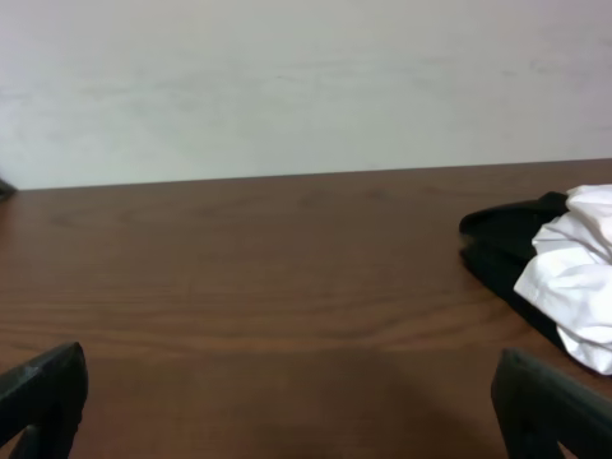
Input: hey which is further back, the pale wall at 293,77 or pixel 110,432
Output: the pale wall at 293,77
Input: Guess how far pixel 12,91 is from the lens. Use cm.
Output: 54.9 cm
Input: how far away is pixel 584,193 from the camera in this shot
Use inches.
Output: 13.0 in
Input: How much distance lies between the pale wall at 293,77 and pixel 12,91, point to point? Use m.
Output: 0.389 m
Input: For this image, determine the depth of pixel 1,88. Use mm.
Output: 548 mm
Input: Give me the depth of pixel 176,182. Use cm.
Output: 61.6 cm
